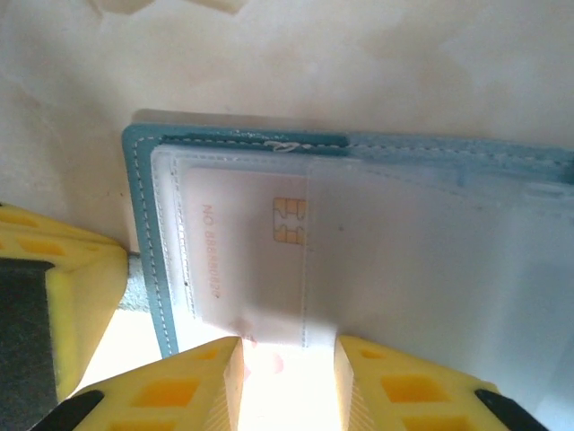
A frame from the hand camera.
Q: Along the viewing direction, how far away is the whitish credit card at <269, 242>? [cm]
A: 8.7 centimeters.
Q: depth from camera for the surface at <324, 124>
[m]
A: 0.080 meters.
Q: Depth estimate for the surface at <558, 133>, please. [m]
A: 0.069 meters.
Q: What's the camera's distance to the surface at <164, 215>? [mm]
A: 93 millimeters.
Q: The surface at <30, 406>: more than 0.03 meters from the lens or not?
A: Yes.
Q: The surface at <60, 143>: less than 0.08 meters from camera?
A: No.
